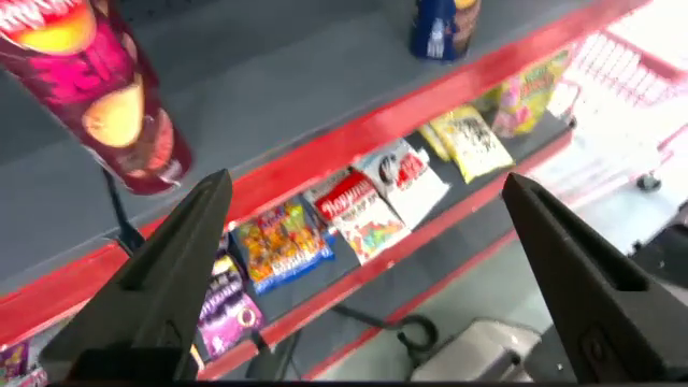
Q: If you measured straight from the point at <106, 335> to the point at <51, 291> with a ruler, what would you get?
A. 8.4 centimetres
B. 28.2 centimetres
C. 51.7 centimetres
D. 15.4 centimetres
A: B.
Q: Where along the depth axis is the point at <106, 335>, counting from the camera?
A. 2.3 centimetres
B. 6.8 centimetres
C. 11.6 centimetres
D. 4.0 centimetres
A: B.
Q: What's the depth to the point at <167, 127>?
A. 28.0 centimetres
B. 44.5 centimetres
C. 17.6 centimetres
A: A.
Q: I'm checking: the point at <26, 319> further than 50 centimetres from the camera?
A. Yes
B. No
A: B.
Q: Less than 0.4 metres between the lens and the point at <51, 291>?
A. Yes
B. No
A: A.
